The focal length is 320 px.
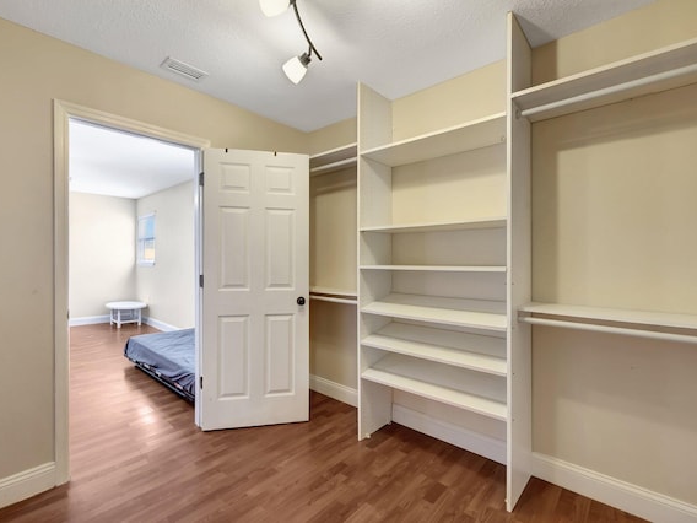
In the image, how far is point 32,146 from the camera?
175 cm

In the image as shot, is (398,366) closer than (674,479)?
No

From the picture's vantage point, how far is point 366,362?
241 centimetres

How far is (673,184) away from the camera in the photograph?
5.38 feet

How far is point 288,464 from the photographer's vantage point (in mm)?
2058

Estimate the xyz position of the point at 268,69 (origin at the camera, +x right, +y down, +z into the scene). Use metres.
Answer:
(-0.56, -1.32, 2.21)

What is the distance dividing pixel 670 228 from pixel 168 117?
3085 mm

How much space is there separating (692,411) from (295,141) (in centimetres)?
332

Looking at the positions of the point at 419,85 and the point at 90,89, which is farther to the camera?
the point at 419,85

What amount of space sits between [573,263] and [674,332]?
0.51m

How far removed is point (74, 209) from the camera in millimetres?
6178

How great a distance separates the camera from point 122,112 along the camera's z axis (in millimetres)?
2084

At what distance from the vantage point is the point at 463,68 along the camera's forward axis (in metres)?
2.24

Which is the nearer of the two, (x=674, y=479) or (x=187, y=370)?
(x=674, y=479)

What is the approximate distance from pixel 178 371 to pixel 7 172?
2028 millimetres

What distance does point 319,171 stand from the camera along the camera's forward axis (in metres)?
3.02

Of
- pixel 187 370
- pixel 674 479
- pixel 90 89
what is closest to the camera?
pixel 674 479

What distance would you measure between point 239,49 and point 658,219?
98.2 inches

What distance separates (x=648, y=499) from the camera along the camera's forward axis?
168cm

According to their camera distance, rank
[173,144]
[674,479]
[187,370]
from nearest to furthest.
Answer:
[674,479], [173,144], [187,370]

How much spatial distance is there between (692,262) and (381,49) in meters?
1.99

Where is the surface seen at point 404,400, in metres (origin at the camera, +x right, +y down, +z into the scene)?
(0.44, 1.11, 2.61)

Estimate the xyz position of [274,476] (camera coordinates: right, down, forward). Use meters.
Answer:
(-0.45, 1.30, 1.93)
